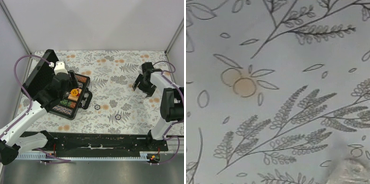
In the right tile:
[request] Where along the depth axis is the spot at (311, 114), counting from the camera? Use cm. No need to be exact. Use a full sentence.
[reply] The spot at (311, 114) is at a depth of 18 centimeters.
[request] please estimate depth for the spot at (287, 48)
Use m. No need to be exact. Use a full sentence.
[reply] The z-distance from the camera to the spot at (287, 48) is 0.17 meters.
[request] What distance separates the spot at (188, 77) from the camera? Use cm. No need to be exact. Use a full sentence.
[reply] In camera coordinates, the spot at (188, 77) has a depth of 17 centimeters.
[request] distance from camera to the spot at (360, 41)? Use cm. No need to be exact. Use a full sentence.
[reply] In this image, the depth of the spot at (360, 41) is roughly 16 centimeters.
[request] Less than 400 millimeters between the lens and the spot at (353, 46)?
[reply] Yes.
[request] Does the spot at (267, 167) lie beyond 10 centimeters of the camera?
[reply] Yes.
